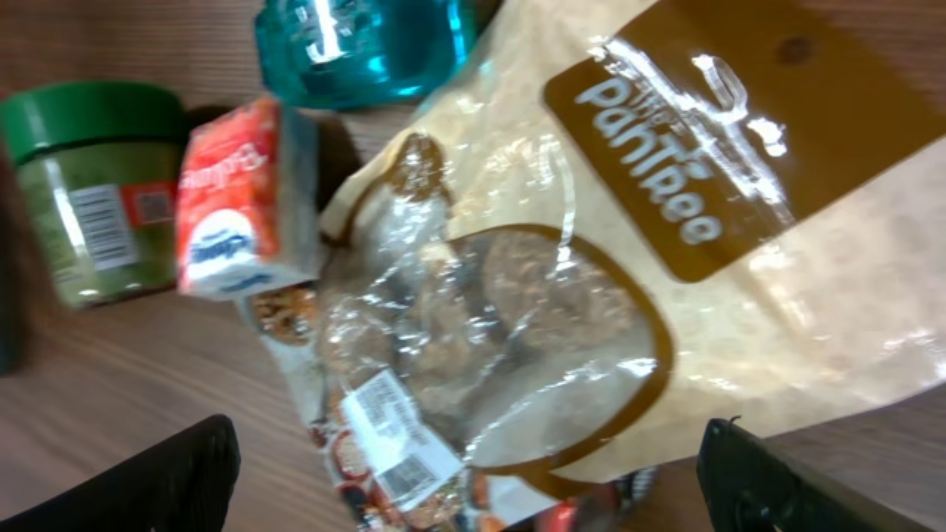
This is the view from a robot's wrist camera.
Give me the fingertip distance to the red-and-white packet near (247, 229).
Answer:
119 millimeters.
